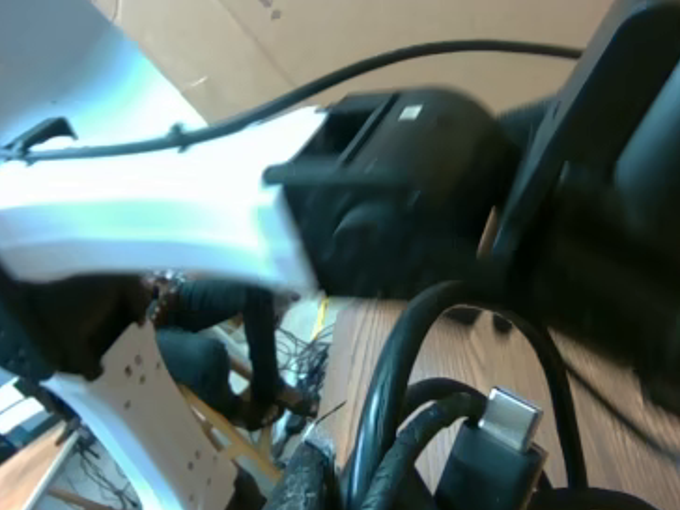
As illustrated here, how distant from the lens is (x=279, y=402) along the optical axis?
1856mm

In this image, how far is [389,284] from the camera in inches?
8.17

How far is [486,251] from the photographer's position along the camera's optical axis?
19.9 centimetres

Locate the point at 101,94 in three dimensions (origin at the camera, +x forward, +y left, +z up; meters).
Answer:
(3.414, 1.311, 0.889)

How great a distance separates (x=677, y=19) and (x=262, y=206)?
0.138 meters

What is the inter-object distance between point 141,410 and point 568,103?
1.123ft

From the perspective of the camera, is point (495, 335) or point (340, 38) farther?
point (340, 38)

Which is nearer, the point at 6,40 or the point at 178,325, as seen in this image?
the point at 178,325

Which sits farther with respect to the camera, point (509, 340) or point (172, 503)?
point (509, 340)

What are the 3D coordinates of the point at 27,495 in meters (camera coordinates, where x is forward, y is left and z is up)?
(1.379, 0.694, -0.537)

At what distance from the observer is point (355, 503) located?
72 mm

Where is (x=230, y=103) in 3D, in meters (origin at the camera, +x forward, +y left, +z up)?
(0.908, 0.160, 0.224)

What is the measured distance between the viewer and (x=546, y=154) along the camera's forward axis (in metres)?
0.174

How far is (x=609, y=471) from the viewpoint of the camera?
444 mm

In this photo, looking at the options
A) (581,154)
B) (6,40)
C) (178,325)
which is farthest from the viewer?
(6,40)

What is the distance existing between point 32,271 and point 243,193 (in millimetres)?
159

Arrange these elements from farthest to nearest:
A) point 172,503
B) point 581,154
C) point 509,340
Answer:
point 509,340, point 172,503, point 581,154

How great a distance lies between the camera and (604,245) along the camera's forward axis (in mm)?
186

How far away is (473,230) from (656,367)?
0.244 ft

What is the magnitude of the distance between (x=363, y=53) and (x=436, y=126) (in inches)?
27.87

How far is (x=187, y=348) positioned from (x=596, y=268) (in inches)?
63.95

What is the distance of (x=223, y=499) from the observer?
0.485m

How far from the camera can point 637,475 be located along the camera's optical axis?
0.425 meters
